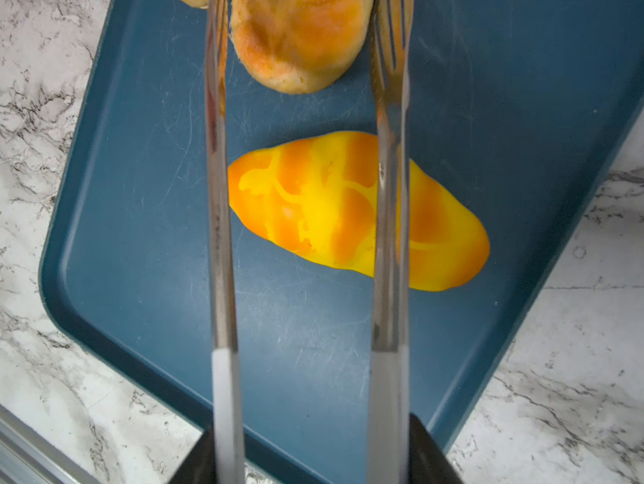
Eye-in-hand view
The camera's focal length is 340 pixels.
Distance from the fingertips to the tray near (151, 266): 0.167 meters.
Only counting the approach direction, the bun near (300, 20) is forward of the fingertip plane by 0.110 meters.
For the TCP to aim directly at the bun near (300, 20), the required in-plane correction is 0.007 meters left and 0.102 meters up.
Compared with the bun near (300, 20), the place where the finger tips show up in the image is lower.
